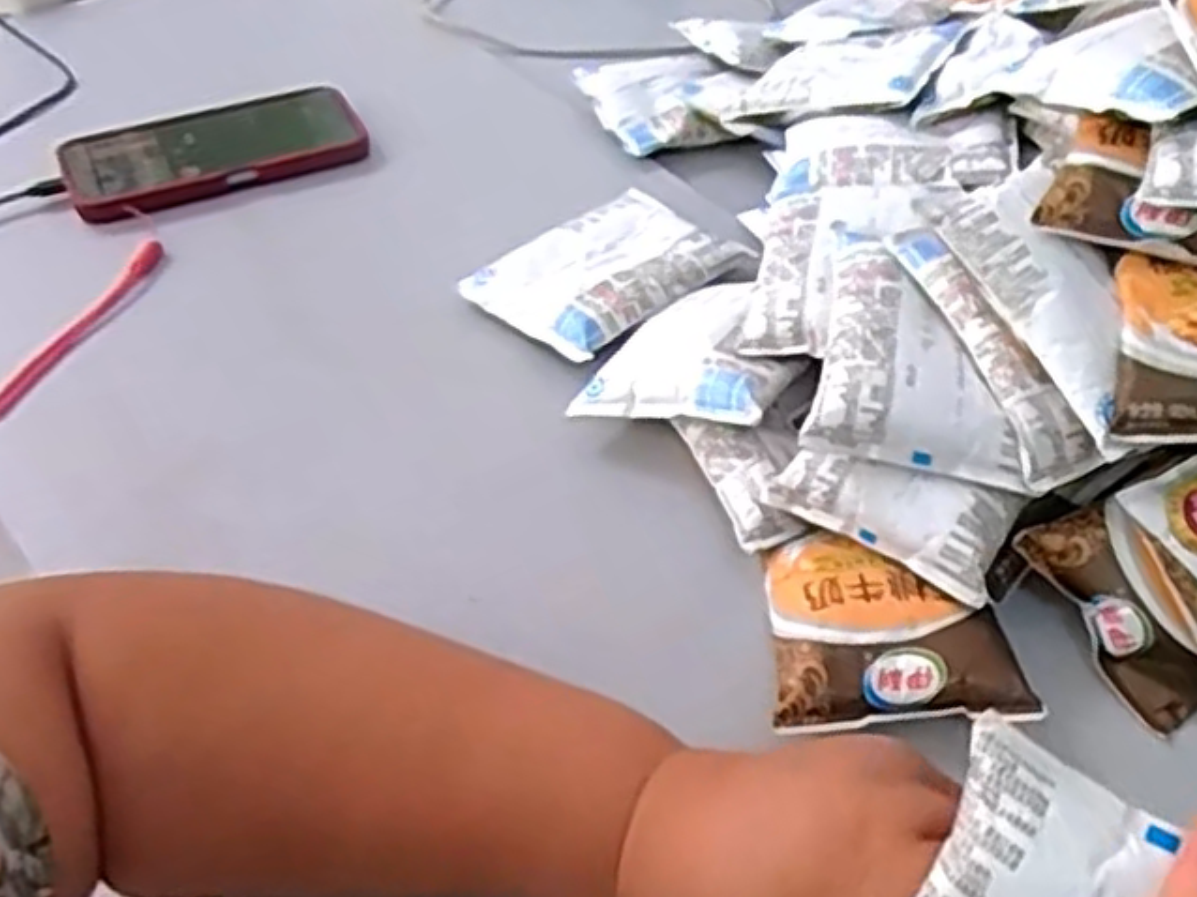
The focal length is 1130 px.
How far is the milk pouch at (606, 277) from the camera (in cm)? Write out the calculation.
Edges: (459, 292), (755, 253)
Real size across the line of sight ≈ 16.0 cm
Size in pixels = √((755 - 459)² + (292 - 253)²) = 299 px
Distance = focal length · real size / size in pixels = 1130 · 16.0 / 299 = 60.5 cm
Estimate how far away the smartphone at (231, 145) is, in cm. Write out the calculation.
Edges: (63, 189), (360, 118)
Real size across the line of sight ≈ 18.6 cm
Size in pixels = √((360 - 63)² + (189 - 118)²) = 305 px
Distance = focal length · real size / size in pixels = 1130 · 18.6 / 305 = 68.9 cm
